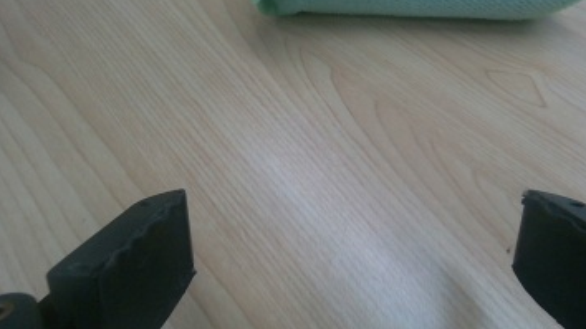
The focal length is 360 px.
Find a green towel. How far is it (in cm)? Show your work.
Position in the image: (492, 2)
Edges: (254, 2), (575, 2)
Size in pixels = 575 - 254 = 321 px
Actual size ≈ 15.0 cm
Depth = focal length · actual size / size in pixels = 360 · 15.0 / 321 = 16.8 cm
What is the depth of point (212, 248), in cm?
13.9
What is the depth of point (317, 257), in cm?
13.5
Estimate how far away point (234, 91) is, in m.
0.177
